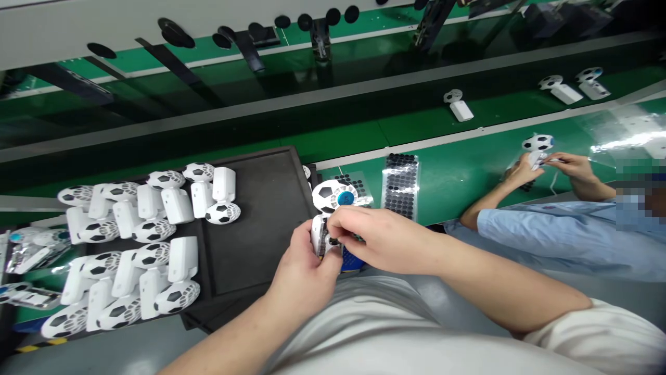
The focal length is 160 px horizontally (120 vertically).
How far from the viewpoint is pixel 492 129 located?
25.79 inches

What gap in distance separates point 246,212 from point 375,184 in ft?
1.36

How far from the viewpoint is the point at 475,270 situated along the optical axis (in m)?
0.15

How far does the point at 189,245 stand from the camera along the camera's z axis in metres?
0.36

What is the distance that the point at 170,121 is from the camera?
2.445ft

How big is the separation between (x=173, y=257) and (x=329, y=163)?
1.690ft

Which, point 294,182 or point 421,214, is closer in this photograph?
point 294,182

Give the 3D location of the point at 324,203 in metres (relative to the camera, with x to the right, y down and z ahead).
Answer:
(-0.018, 0.033, 0.208)

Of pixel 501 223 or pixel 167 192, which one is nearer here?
pixel 167 192

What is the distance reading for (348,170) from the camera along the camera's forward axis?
0.60 metres

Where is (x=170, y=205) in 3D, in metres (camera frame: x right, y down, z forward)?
(-0.383, 0.063, 0.369)

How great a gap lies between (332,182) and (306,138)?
0.49 meters

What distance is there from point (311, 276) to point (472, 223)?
557 millimetres

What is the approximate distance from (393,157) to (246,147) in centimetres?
58.0

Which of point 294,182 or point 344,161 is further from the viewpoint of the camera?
point 344,161

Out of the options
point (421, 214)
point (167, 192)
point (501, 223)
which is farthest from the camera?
point (421, 214)

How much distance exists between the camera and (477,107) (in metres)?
0.67

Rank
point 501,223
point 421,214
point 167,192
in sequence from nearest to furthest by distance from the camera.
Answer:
point 167,192 → point 501,223 → point 421,214

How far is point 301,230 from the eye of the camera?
0.712 ft

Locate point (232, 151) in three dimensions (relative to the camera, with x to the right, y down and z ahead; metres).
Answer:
(-0.425, -0.179, 0.654)

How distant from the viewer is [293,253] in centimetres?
19.2

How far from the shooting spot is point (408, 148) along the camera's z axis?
2.050 ft

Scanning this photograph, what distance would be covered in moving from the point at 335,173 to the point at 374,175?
140 millimetres
